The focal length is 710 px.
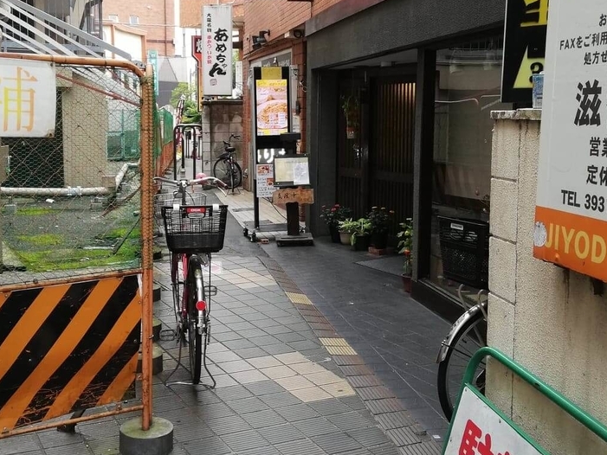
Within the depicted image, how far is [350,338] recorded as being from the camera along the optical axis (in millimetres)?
7096

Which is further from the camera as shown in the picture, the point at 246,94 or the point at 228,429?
the point at 246,94

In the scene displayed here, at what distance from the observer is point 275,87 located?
12051 mm

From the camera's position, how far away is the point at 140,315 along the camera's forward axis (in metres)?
4.35

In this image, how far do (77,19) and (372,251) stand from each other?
10.4m

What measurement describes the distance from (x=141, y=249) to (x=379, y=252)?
23.2ft

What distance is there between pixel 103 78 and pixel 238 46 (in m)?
16.8

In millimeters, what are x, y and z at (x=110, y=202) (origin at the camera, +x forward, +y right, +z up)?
(6425, -1788, 229)

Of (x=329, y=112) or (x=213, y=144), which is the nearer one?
(x=329, y=112)

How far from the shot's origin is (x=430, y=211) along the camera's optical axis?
851 cm

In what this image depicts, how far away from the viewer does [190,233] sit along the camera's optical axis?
5518mm

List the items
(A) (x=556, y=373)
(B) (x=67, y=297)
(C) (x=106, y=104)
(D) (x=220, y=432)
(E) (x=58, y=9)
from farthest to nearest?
(E) (x=58, y=9) → (C) (x=106, y=104) → (D) (x=220, y=432) → (B) (x=67, y=297) → (A) (x=556, y=373)

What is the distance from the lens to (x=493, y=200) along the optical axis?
3709 millimetres

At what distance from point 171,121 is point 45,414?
1362 cm

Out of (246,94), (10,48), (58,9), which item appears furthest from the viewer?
(246,94)

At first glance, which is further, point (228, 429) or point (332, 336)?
point (332, 336)

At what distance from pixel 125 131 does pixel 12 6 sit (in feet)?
6.68

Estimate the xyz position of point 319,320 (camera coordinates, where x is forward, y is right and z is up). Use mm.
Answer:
(7649, 169, -996)

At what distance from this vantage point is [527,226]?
3374 mm

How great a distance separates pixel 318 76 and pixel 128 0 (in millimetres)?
50823

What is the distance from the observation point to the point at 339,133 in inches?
505

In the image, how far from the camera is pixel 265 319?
7.63m

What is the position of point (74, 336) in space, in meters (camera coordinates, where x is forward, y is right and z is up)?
(4.14, -1.37, -0.65)
